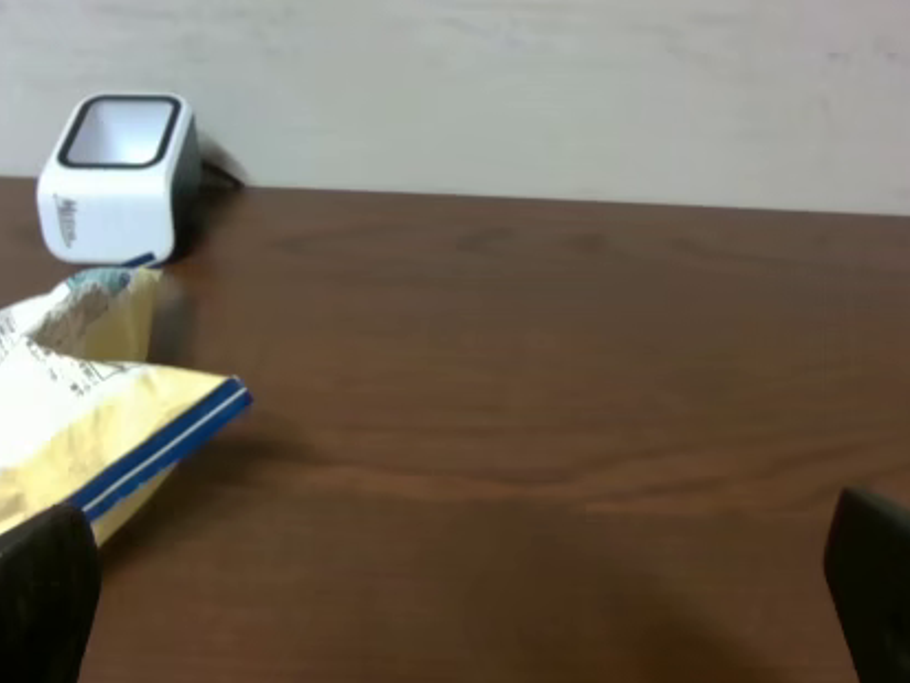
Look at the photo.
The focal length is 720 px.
1. The bag at [38, 430] or the scanner at [117, 177] — which is the hand nearer to? Answer in a sentence.
From the fingertips, the nearer of the bag at [38, 430] and the scanner at [117, 177] is the bag.
